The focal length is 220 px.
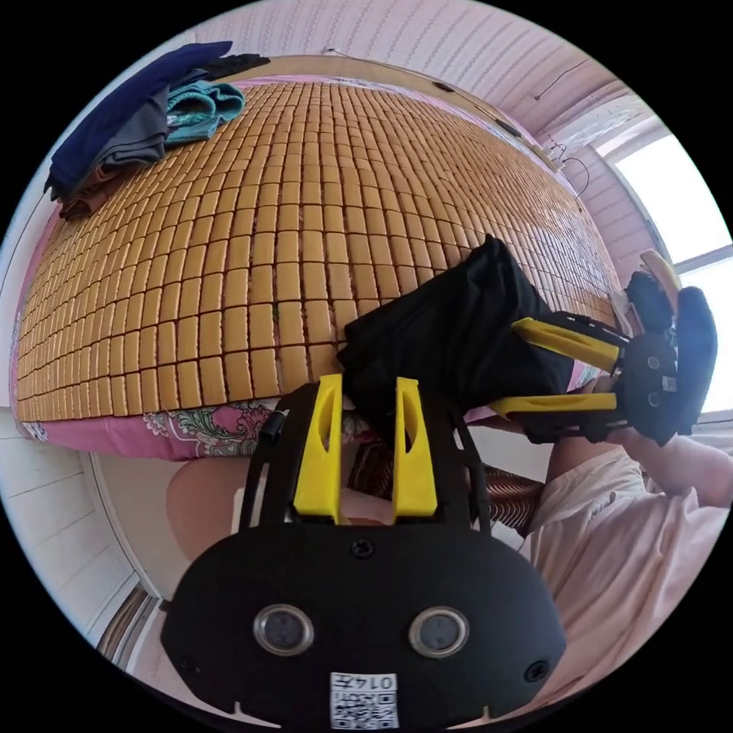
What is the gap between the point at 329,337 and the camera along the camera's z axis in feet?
0.85

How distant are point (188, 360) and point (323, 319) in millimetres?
177

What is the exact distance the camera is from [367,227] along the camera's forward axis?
0.30m

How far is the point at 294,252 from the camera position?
26.3 centimetres

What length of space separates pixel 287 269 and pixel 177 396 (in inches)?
8.30

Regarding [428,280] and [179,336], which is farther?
[428,280]

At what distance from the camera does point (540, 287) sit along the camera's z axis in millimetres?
407

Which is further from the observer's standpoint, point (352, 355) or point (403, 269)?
point (403, 269)

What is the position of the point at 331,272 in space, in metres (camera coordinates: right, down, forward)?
(-0.046, -0.126, 0.275)

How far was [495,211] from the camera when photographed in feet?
1.36

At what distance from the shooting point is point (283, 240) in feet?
0.86

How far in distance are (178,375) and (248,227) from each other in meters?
0.22

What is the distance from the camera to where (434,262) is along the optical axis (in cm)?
32.4

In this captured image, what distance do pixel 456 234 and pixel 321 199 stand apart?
24.8 cm

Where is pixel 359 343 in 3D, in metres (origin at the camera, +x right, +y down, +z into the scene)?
(-0.009, -0.027, 0.253)

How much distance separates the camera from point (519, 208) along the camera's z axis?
46.2cm

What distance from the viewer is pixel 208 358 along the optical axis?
0.22 meters

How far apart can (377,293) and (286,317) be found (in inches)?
4.91

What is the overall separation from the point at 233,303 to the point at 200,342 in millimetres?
62

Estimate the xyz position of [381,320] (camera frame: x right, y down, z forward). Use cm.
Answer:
(1.8, -5.6, 26.1)

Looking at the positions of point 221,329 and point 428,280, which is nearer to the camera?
point 221,329
